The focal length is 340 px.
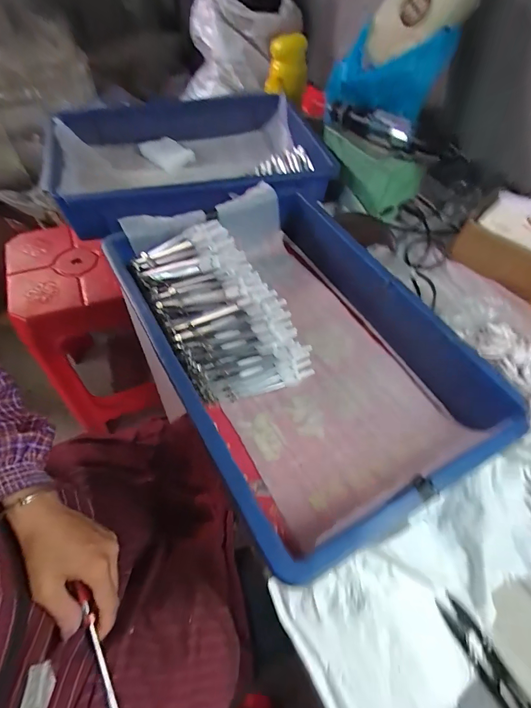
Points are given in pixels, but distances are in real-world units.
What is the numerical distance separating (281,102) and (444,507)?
0.675 metres

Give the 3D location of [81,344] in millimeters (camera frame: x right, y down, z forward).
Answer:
(-601, -26, 1130)

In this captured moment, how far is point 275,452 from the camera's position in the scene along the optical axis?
327 millimetres

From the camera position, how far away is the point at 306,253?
52.4 centimetres

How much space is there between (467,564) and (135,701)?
322 mm

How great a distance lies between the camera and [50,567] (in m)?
0.291

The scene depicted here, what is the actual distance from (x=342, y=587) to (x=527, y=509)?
0.204 m

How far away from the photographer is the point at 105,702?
0.288 m

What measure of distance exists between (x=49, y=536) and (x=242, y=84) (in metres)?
0.993

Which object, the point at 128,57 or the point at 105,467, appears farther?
the point at 128,57

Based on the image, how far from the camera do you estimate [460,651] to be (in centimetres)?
25.6

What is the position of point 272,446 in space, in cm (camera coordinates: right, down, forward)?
(0.7, 9.3, 33.0)

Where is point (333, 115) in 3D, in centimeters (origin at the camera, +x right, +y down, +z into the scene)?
(10.7, -36.8, 55.1)

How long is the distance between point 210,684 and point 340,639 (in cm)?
13.9

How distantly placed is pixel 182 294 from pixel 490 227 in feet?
1.375

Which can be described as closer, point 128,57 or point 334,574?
point 334,574

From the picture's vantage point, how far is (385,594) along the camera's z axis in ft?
0.892

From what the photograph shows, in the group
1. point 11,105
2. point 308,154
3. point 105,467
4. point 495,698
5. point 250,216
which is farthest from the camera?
point 11,105

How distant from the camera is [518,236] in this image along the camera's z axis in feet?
1.441

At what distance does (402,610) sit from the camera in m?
0.268

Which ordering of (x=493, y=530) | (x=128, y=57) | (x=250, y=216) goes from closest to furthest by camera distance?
(x=493, y=530), (x=250, y=216), (x=128, y=57)

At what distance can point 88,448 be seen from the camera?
0.444 m
